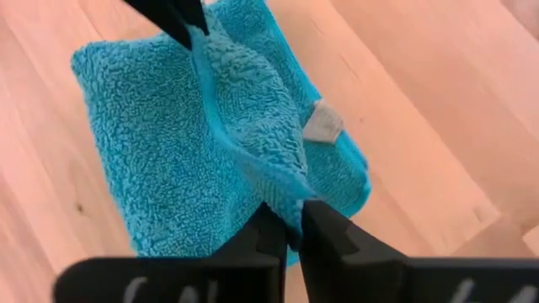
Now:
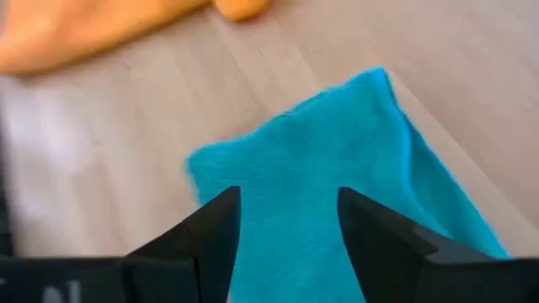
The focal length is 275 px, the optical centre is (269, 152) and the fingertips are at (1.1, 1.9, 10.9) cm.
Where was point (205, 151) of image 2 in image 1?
[93, 49]
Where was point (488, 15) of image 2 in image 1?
out of view
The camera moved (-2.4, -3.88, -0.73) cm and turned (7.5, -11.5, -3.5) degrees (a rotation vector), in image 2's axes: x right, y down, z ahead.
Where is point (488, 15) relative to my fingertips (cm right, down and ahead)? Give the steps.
Match in image 1: out of view, so can't triangulate
Depth by eye ≈ 20.1 cm
Right of the camera ≈ 16.2 cm
Down from the camera ≈ -10.1 cm
From the fingertips = (right, down, depth) - fingertips = (16.2, -10.1, 20.1) - (1.1, 1.9, 10.9) = (15.1, -12.0, 9.2) cm
Between the fingers? no
